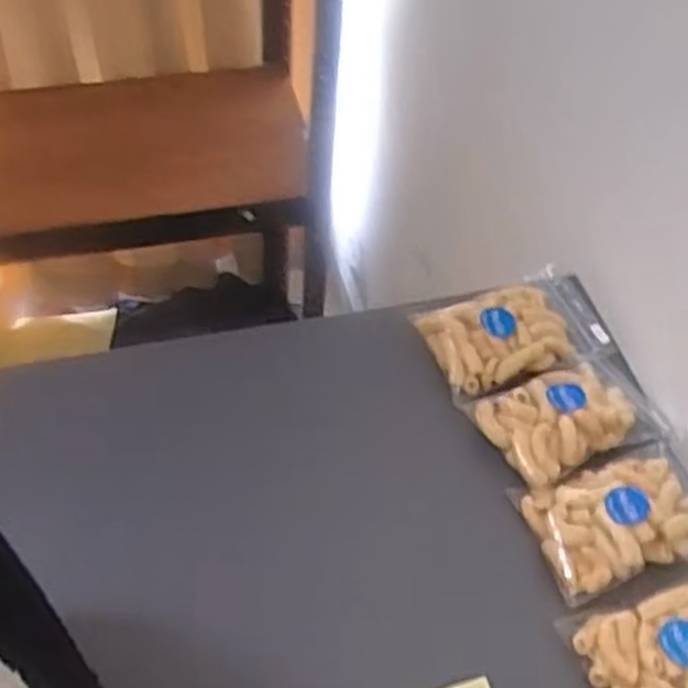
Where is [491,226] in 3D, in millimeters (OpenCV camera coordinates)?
(275, -221, 1610)

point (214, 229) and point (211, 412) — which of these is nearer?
point (211, 412)

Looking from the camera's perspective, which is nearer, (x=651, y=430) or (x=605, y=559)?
(x=605, y=559)

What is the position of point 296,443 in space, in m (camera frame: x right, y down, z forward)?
(-0.035, 0.074, 0.664)

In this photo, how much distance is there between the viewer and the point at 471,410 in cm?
65.5

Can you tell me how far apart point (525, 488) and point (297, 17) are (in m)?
0.693

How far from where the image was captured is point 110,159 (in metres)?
1.143

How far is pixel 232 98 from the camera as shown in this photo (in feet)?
3.889

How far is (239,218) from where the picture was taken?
106.2 cm

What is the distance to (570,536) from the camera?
1.941ft

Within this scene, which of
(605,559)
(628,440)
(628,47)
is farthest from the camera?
(628,47)

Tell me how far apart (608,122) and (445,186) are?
37.3 cm

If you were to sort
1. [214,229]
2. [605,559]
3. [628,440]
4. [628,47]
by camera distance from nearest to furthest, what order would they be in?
[605,559], [628,440], [214,229], [628,47]

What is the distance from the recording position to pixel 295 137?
116.3 centimetres

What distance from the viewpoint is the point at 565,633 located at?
56.6cm

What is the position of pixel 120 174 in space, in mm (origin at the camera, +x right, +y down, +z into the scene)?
(-293, -224, 1143)

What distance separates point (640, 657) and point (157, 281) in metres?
1.132

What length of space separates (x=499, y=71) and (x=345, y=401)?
90.4cm

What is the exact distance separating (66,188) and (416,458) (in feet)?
2.287

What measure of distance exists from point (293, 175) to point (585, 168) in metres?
0.551

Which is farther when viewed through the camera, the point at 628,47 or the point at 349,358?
the point at 628,47

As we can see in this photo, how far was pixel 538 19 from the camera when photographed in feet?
4.211

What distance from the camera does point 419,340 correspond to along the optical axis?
694 mm
